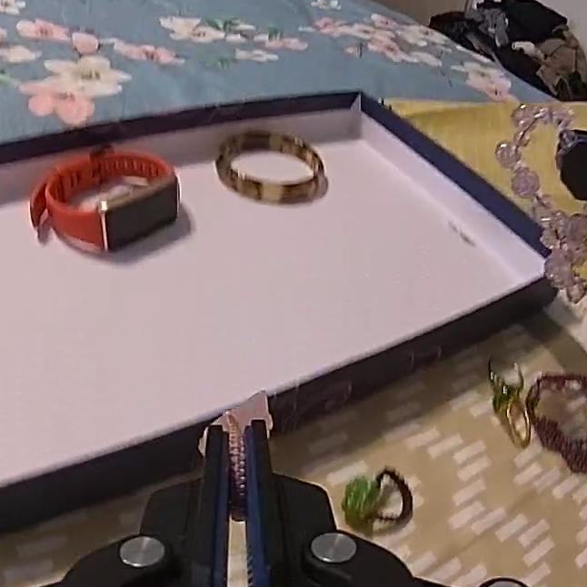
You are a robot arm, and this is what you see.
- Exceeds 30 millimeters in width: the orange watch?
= yes
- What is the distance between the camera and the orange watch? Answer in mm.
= 242
